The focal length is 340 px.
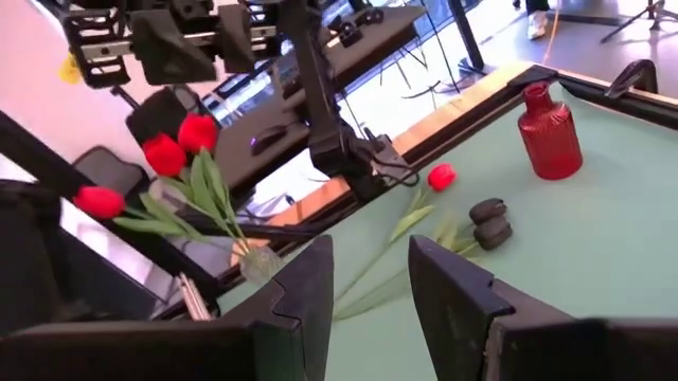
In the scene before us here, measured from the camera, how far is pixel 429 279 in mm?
86

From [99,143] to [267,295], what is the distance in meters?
3.938

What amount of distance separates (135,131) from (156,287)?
1570 millimetres

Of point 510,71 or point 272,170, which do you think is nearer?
point 510,71

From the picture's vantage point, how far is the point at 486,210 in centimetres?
44.5

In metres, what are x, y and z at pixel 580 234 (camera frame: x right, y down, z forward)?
(0.265, 0.049, 0.385)

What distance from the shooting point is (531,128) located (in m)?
0.423

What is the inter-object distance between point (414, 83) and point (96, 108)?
2.856m

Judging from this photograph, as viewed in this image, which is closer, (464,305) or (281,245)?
(464,305)

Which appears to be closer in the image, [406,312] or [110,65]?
[110,65]

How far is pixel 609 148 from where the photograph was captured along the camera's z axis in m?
0.444

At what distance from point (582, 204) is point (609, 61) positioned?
1987 millimetres

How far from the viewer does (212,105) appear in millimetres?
2802

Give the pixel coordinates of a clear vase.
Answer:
(257, 261)

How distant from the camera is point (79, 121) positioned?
10.119ft

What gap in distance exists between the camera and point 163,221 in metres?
0.426

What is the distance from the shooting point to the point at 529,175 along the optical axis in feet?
1.594

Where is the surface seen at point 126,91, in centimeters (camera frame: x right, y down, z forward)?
(-182.4, -83.0, 282.8)
